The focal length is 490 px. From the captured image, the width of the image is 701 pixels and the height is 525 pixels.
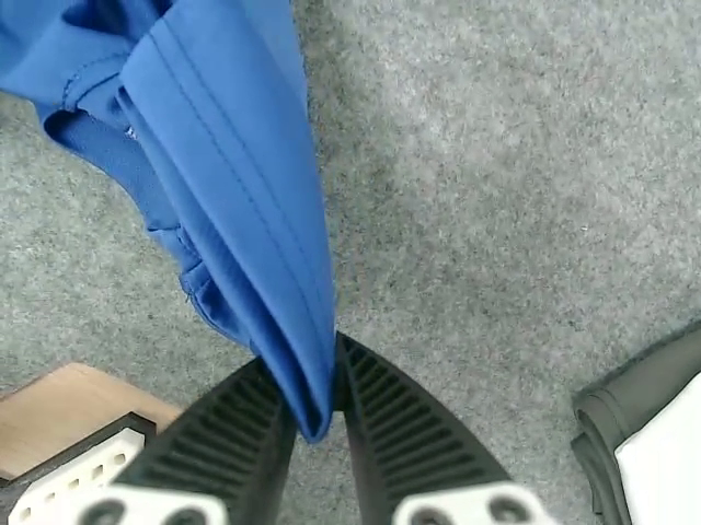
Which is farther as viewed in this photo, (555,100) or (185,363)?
(555,100)

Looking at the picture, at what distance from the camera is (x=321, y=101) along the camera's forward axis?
24.6cm

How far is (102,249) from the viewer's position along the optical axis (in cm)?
22.7

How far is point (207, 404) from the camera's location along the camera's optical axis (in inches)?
3.90

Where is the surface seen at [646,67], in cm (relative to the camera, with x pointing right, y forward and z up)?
(16.6, 28.7, 11.4)

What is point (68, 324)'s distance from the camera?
0.225 m

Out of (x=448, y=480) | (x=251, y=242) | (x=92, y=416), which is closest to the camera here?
(x=448, y=480)

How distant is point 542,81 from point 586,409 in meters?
0.182

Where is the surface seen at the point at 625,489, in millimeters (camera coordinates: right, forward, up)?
(140, 262, -120)

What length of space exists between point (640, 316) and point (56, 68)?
32.0 cm

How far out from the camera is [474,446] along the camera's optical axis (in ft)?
0.299

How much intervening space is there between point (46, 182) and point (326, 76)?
138mm

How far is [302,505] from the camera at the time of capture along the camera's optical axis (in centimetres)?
24.9

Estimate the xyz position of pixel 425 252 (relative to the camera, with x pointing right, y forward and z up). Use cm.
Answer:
(3.5, 26.3, 0.6)

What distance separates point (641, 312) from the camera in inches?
11.68

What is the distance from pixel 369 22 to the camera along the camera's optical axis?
0.248m

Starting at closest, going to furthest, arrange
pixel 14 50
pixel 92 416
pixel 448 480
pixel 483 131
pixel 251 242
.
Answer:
1. pixel 448 480
2. pixel 251 242
3. pixel 14 50
4. pixel 92 416
5. pixel 483 131

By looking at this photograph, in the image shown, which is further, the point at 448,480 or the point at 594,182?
the point at 594,182

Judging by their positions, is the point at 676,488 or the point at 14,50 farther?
the point at 676,488

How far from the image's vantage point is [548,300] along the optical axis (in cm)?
28.2

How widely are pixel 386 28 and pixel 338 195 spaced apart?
0.087 m

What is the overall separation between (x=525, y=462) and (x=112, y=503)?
0.263m

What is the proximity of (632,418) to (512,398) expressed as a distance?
64 mm
